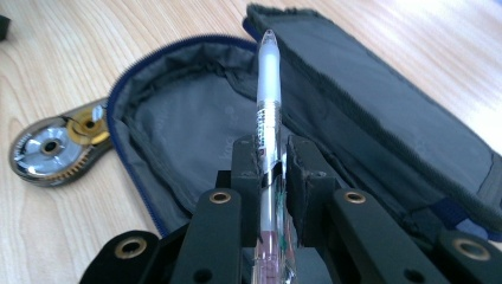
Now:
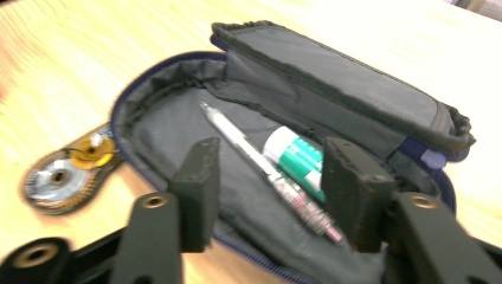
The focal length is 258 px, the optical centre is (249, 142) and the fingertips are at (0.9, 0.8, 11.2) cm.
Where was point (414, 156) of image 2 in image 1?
[448, 221]
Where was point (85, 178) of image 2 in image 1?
[78, 153]
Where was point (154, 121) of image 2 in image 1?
[161, 105]
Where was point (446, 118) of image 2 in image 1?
[500, 181]
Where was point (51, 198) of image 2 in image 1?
[39, 168]
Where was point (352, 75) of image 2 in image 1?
[397, 100]
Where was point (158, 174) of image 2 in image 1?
[150, 168]
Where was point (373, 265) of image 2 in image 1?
out of view
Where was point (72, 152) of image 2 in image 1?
[70, 121]
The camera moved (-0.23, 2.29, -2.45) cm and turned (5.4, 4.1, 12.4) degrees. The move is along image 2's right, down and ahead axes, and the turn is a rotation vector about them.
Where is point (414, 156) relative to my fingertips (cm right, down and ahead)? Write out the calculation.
Match in image 1: (448, 221)
Lens distortion: small
With the camera's turn undone = (448, 221) rotated by (-5.4, -4.1, -12.4) degrees = (439, 201)
Parallax in y = 201 - 156 = 45 px
Pixels from centre = 201 - 142 = 59 px
Depth = (focal length * move down - pixels from centre * move ahead) / parallax = (258 * 2.29 - 59 * (-2.45)) / 45 = (590.82 - (-144.55)) / 45 = 735.37 / 45 = 16.3 cm
Right of the camera = (x - centre x) * depth / focal length = (414 - 249) * 16.3 / 258 = 10.4 cm
Down from the camera = (y - centre y) * depth / focal length = (156 - 142) * 16.3 / 258 = 0.9 cm
Offset = (right, down, depth) - fingertips = (10.4, 0.9, 16.3) - (0.9, 0.8, 11.2) = (9.5, 0.1, 5.1) cm
Between the fingers? no
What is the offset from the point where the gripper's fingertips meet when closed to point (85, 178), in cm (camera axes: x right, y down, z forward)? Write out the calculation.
Match in image 1: (78, 153)
Lens distortion: small
With the camera's turn undone = (78, 153) rotated by (-5.4, -4.1, -12.4) degrees = (57, 220)
Parallax in y = 220 - 178 = 42 px
Pixels from centre = 220 - 142 = 78 px
Depth = (focal length * move down - pixels from centre * move ahead) / parallax = (258 * 2.29 - 78 * (-2.45)) / 42 = (590.82 - (-191.1)) / 42 = 781.92 / 42 = 18.6 cm
Right of the camera = (x - centre x) * depth / focal length = (85 - 249) * 18.6 / 258 = -11.8 cm
Down from the camera = (y - centre y) * depth / focal length = (178 - 142) * 18.6 / 258 = 2.6 cm
Offset = (right, down, depth) - fingertips = (-11.8, 2.6, 18.6) - (0.9, 0.8, 11.2) = (-12.7, 1.8, 7.4) cm
Between the fingers? no
